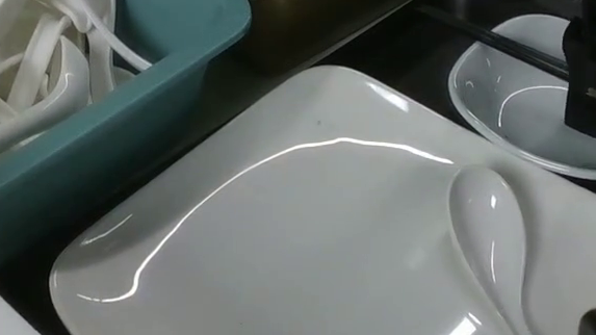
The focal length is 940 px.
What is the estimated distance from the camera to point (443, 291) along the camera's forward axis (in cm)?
45.7

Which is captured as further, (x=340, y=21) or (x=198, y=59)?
(x=340, y=21)

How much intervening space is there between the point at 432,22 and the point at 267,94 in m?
0.156

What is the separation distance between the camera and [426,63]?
1.957 feet

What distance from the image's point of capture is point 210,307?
44.0 centimetres

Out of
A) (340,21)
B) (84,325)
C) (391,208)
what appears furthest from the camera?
(340,21)

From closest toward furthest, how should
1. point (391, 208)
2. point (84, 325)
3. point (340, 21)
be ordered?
1. point (84, 325)
2. point (391, 208)
3. point (340, 21)

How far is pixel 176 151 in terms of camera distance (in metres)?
0.519

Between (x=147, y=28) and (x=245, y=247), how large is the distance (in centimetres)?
14.2

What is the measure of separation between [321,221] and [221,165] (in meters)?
0.061

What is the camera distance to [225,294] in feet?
1.465

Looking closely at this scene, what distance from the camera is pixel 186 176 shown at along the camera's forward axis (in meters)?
0.486

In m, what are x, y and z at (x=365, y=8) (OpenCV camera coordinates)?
(0.043, -0.100, 0.589)

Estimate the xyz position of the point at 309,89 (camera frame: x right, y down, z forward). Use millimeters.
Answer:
(6, -44, 532)

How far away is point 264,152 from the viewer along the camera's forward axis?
1.674 feet

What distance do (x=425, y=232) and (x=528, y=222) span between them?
0.052m

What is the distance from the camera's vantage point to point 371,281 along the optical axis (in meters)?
0.460

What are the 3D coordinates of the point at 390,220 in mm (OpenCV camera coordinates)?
(48, 27, 487)

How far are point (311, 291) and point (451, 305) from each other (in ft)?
0.221

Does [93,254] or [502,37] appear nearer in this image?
[93,254]

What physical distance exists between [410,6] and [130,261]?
0.274 metres

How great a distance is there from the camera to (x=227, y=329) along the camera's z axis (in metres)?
0.433

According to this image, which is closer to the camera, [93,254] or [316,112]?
[93,254]
